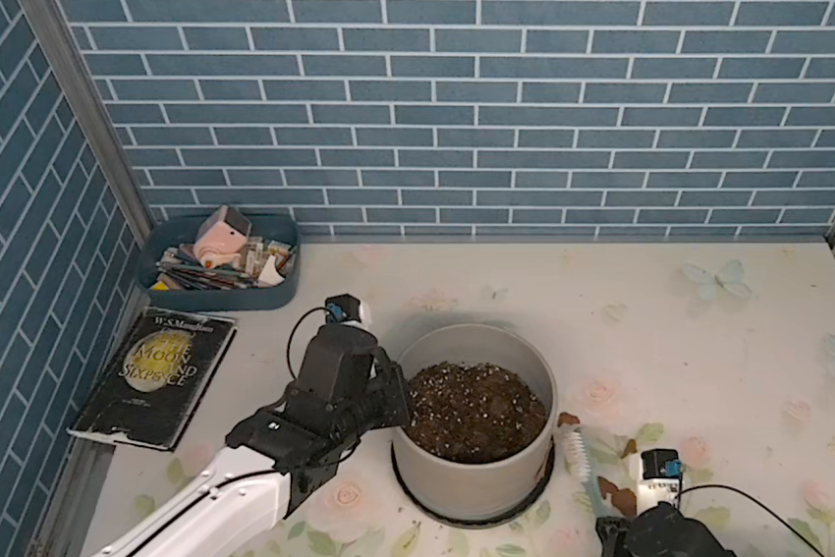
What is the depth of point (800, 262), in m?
1.224
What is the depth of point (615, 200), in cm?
121.1
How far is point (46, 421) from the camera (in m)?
0.966
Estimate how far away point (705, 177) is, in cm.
117.1
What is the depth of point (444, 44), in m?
0.990
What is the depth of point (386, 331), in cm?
111.3
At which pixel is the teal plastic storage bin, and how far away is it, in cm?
(187, 264), 116.4 cm
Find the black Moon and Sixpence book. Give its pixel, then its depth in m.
(150, 391), 1.026 m
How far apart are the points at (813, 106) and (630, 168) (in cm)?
27.7
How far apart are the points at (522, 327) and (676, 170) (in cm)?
35.8
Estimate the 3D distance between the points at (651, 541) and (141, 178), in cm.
96.3
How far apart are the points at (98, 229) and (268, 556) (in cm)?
57.8
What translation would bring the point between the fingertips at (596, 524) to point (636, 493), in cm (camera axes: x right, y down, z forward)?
2.7, -5.7, -8.1
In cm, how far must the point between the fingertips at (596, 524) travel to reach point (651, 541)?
20.9
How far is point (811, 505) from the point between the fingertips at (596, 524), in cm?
31.5
